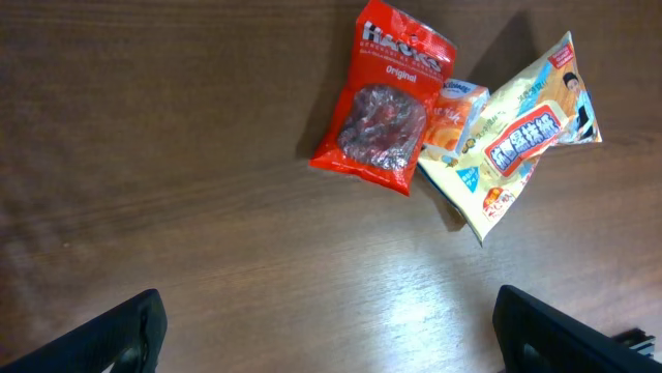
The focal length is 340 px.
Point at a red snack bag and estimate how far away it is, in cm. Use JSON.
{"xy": [403, 56], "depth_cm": 31.3}
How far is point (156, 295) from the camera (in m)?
0.091
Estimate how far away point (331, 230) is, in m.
0.360
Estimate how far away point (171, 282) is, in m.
0.318
